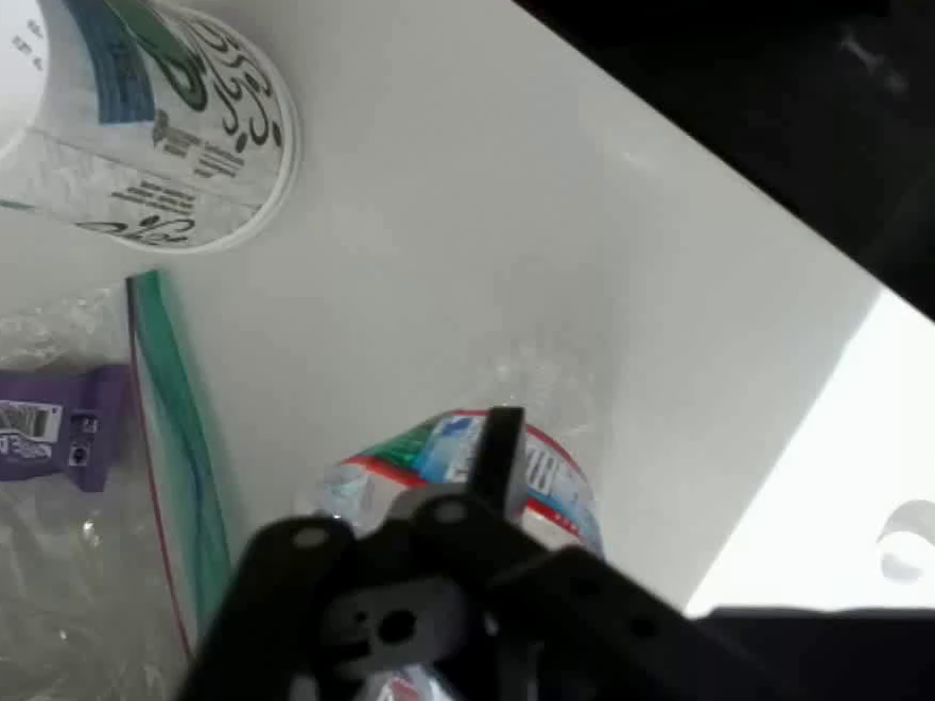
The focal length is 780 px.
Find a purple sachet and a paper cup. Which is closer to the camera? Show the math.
Purple sachet: at (48, 418), depth ≈ 28.3 cm
Paper cup: at (99, 110), depth ≈ 19.2 cm
Comparison: 19.2 < 28.3
Closer to the camera: paper cup
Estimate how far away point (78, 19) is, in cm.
18.4
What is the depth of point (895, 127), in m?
1.085
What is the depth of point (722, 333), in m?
0.311
